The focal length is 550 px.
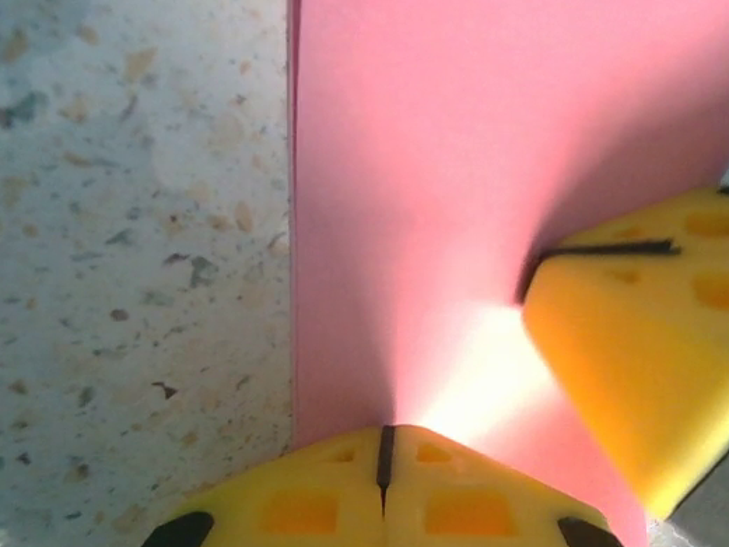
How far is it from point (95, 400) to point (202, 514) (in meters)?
0.019

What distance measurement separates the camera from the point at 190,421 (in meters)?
0.068

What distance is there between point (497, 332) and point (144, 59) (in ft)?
0.246

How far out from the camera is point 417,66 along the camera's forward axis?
6.3cm

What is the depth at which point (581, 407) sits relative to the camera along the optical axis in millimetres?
90

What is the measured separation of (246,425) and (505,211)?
50 millimetres

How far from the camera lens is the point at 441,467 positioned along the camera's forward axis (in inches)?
2.98

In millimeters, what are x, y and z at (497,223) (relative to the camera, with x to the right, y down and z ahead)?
(21, -8, 86)

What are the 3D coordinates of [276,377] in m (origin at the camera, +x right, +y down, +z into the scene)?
(-0.012, 0.014, 0.073)

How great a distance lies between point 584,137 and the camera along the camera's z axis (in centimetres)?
8.9

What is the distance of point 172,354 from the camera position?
62 mm

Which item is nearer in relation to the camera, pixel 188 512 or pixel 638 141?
pixel 188 512

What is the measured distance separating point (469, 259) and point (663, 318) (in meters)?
0.029

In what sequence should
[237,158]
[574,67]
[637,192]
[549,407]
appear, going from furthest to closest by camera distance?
[549,407]
[637,192]
[574,67]
[237,158]

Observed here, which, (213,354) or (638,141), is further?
(638,141)

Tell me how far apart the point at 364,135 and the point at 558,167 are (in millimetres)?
41

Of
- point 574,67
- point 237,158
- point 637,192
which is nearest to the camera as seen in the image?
point 237,158

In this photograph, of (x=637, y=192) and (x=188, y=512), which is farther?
(x=637, y=192)

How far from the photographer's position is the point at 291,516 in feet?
0.244

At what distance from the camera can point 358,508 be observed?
0.066 m

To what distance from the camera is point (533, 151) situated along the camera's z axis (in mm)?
83

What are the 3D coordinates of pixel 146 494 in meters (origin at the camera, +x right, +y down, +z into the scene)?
(-0.027, 0.028, 0.069)
